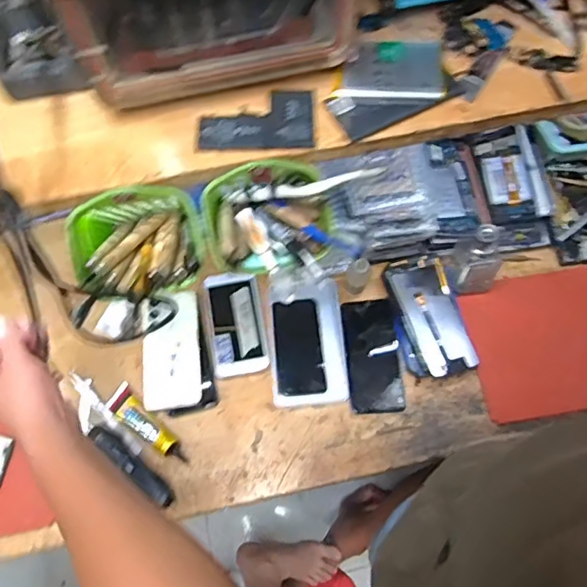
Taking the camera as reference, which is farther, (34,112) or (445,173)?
(445,173)

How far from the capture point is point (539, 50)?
1.561ft

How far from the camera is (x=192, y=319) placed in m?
0.789

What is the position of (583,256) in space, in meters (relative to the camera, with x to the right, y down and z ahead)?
(0.429, -0.055, 0.818)

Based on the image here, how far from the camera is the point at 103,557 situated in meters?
0.388

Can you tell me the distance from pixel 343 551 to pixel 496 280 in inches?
25.77

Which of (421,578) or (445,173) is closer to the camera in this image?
(421,578)

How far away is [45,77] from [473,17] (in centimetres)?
37.2

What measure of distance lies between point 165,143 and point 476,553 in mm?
389

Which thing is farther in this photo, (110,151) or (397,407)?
(397,407)

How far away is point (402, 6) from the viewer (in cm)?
47.4

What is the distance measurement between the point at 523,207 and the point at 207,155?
556mm

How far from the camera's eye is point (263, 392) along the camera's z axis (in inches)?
30.07

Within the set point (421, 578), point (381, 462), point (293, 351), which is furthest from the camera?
point (293, 351)

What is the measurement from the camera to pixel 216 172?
0.450 metres

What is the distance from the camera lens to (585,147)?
82.9cm

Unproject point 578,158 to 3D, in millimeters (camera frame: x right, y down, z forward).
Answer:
(438, -207, 850)

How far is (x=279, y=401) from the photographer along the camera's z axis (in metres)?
0.758

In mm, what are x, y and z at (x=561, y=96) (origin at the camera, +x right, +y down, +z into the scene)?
(223, -165, 460)

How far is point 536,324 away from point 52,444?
0.643 meters

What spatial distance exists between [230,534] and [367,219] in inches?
37.30

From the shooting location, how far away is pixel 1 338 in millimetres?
525

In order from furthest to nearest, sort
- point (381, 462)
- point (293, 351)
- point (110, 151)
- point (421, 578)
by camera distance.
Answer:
point (293, 351), point (381, 462), point (421, 578), point (110, 151)
